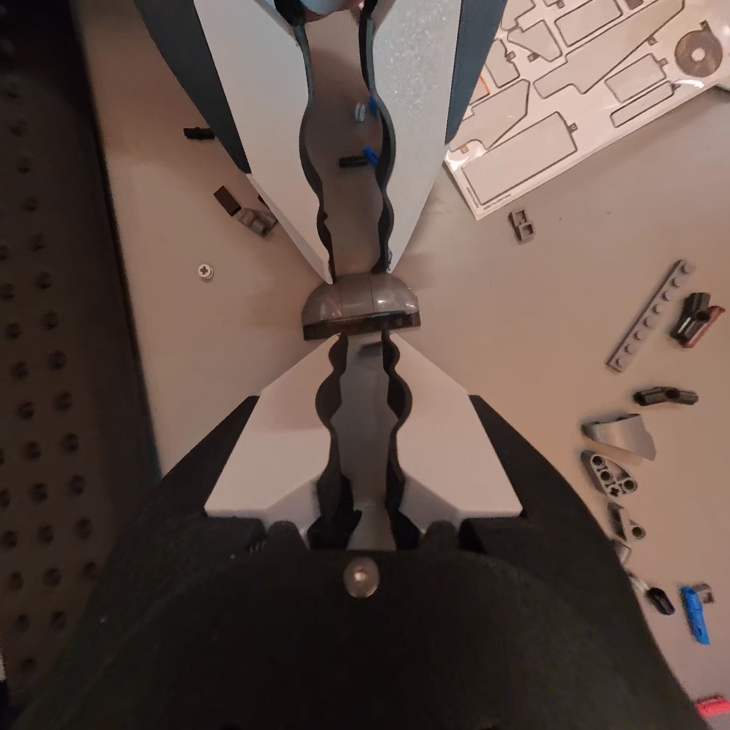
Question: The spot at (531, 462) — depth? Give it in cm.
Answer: 7.4

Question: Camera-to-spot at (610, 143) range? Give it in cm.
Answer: 16.2

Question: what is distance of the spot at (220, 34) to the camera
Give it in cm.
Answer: 8.1

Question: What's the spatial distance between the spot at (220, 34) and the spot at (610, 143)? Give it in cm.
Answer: 18.9

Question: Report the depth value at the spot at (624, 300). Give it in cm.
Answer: 15.8

